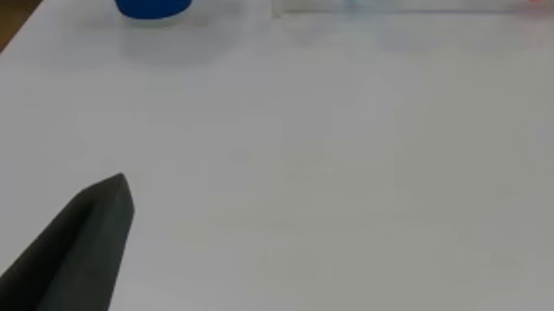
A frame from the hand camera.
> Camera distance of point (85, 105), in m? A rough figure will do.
~0.42 m
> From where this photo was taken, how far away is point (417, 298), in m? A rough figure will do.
~0.28 m
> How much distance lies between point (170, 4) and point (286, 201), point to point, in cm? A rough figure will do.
~23 cm
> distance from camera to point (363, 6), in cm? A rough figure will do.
~52 cm
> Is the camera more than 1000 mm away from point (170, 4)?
nope
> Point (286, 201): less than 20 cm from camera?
nope
